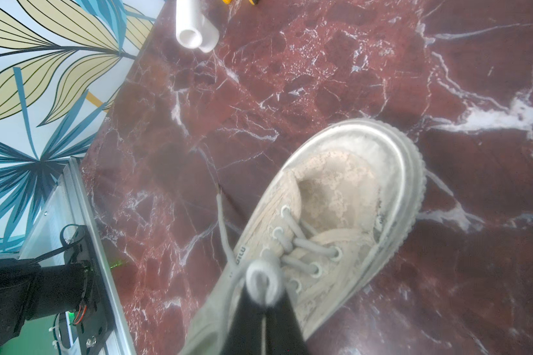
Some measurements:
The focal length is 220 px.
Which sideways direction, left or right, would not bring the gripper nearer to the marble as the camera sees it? Left
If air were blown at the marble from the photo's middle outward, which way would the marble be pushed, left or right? Right
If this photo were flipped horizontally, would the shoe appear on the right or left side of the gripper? Left
